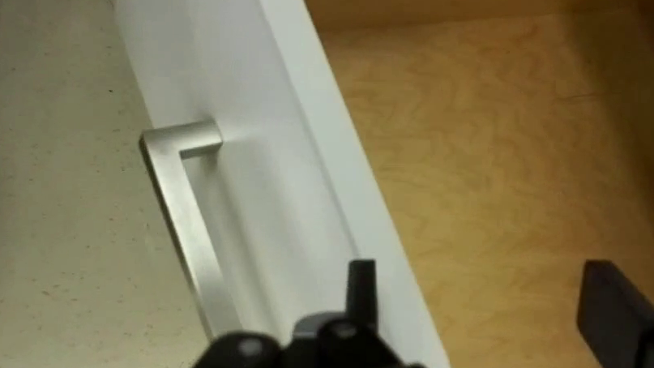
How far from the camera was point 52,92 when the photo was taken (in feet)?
3.488

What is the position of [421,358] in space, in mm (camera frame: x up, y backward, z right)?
(-58, -193, 32)

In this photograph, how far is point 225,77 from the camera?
0.866 feet

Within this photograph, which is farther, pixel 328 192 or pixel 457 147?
pixel 457 147

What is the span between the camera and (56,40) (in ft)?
3.600

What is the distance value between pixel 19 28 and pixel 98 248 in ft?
1.318

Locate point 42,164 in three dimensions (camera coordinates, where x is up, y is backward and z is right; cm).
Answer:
(3.0, -101.9, -46.5)

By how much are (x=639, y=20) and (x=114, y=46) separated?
35.49 inches

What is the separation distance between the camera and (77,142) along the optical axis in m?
1.054

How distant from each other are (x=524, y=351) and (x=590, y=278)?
0.249 metres

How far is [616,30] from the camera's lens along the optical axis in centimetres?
54.0

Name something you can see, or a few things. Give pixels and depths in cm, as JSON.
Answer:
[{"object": "top drawer", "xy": [480, 177], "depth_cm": 41.4}, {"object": "silver bar handle", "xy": [182, 213], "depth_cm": 25.4}]

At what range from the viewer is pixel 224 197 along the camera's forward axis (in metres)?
0.293

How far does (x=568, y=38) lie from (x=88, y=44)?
88.6 centimetres

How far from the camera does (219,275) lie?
25.4 centimetres

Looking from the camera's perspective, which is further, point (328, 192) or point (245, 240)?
point (245, 240)

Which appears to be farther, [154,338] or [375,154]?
[154,338]

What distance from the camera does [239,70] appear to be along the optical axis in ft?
0.825
